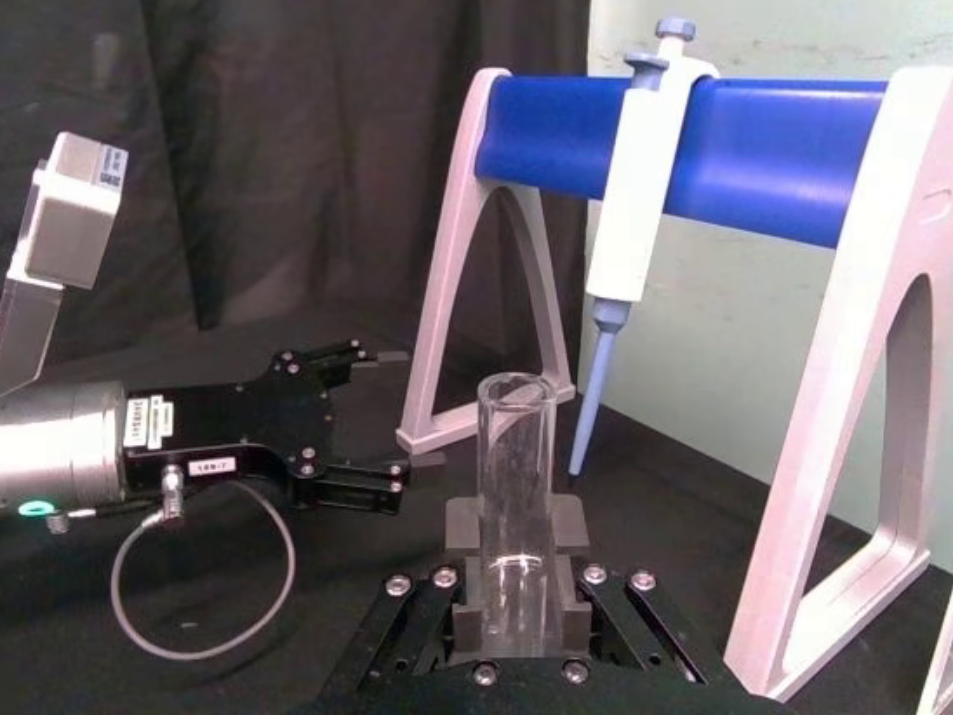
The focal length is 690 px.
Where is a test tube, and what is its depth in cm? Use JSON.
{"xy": [510, 515], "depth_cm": 14.3}
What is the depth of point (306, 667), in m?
0.34
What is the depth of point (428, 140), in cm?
82.1
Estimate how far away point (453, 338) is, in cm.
74.2
